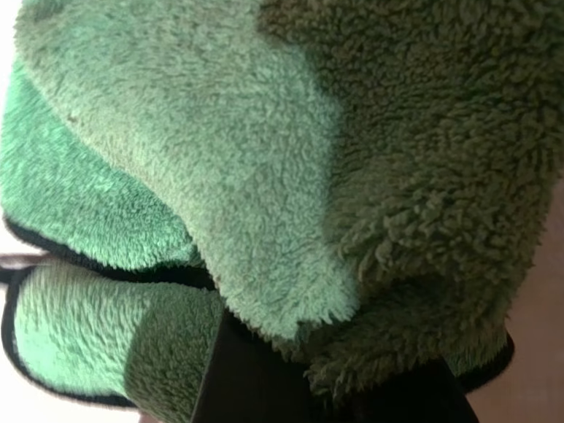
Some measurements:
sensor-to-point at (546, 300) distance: 177 millimeters.
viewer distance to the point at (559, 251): 169 millimeters.
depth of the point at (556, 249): 169 millimeters.
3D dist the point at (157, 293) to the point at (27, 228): 46 millimeters.
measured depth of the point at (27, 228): 136 millimeters.
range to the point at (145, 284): 132 millimeters.
